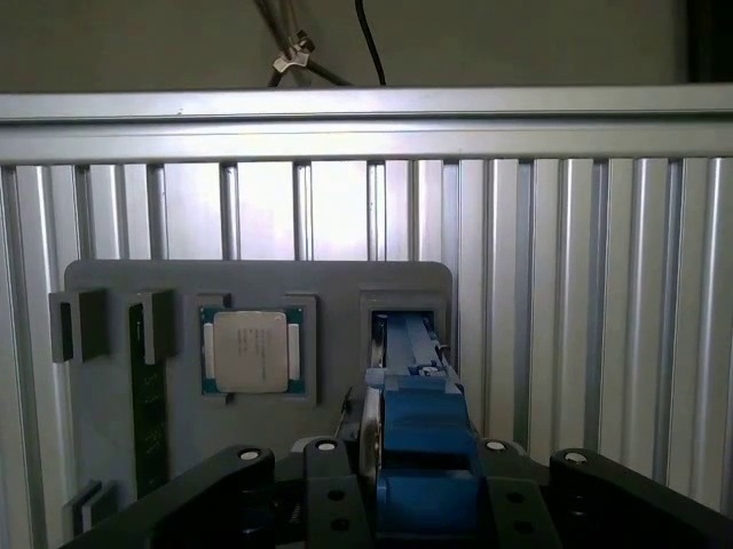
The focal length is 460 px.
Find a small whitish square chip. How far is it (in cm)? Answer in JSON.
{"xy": [250, 337], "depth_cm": 22.5}
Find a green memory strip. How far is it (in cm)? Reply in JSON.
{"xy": [149, 376], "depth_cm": 22.7}
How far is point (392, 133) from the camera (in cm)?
23.9
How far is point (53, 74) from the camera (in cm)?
102.0
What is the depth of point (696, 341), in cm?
24.8
